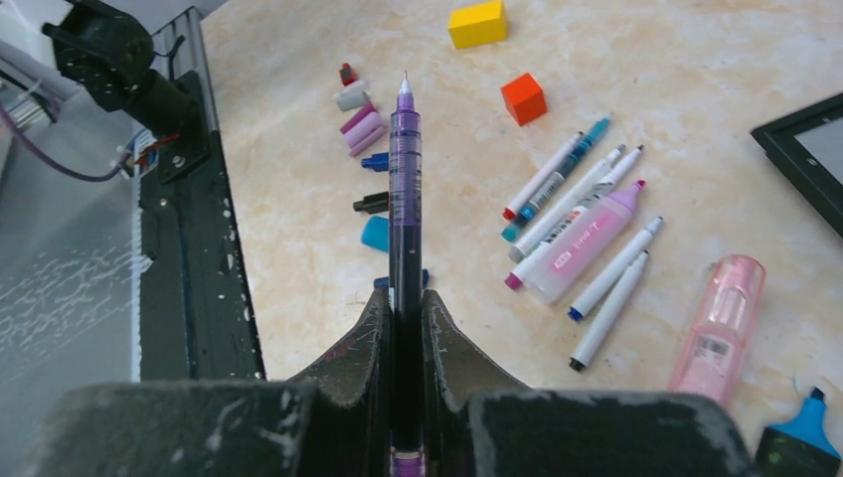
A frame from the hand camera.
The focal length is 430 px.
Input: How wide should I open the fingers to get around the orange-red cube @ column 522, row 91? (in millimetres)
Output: 29 millimetres
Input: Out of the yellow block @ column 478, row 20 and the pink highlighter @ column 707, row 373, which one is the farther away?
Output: The yellow block
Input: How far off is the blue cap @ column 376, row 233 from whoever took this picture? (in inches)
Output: 13 inches
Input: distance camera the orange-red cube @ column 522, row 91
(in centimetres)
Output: 33 centimetres
